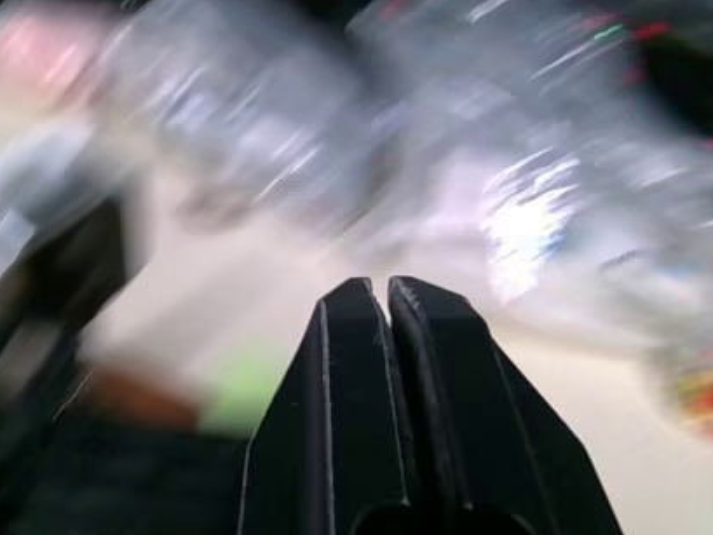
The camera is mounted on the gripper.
Give the depth of the surface at [579, 187] relative to the camera.
a. 15 inches
b. 10 inches
c. 7 inches
-> a.
From the camera, how far is the surface at [178, 110]?
a. 37 inches
b. 18 inches
c. 75 inches
d. 151 inches
-> b.
What depth does the camera see the surface at [389, 392] at?
a. 3 inches
b. 5 inches
c. 9 inches
d. 1 inch
-> a.
distance from the surface at [347, 319] to the surface at [600, 311]?
a. 13 inches
b. 5 inches
c. 8 inches
-> a.
Is the surface at [347, 319] in front of the surface at [434, 138], as seen from the camera?
a. Yes
b. No
-> a.
What's the depth of the surface at [156, 514] in this frame?
a. 8 inches
b. 5 inches
-> b.
